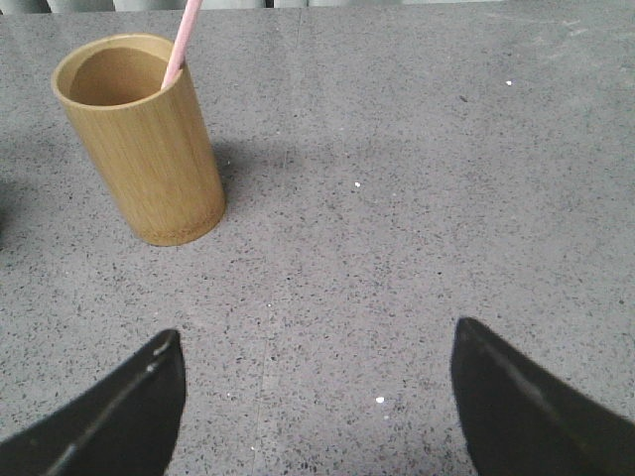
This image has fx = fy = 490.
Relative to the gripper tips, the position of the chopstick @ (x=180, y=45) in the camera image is higher.
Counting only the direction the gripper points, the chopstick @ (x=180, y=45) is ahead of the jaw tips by 20.4 cm.
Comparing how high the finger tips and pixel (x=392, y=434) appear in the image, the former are higher.
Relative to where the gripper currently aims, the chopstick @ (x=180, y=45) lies 8.2 cm left and 6.9 cm up.
